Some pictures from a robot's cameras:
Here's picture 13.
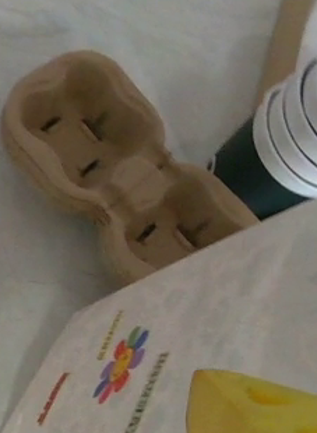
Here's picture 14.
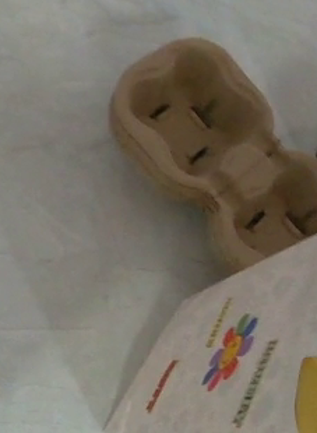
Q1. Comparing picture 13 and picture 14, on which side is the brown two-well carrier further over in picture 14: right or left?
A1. Right.

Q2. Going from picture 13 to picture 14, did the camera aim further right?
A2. No.

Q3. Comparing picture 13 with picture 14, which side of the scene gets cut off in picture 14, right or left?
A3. Right.

